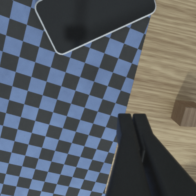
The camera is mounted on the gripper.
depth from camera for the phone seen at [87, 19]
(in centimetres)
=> 23.7 cm.
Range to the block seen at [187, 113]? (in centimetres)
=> 27.1 cm.
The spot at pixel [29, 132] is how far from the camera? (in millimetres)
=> 287 mm.
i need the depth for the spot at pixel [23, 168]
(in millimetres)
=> 307 mm.
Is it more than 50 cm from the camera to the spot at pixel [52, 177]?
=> No.
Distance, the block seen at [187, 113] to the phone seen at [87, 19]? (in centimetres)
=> 19.2 cm.
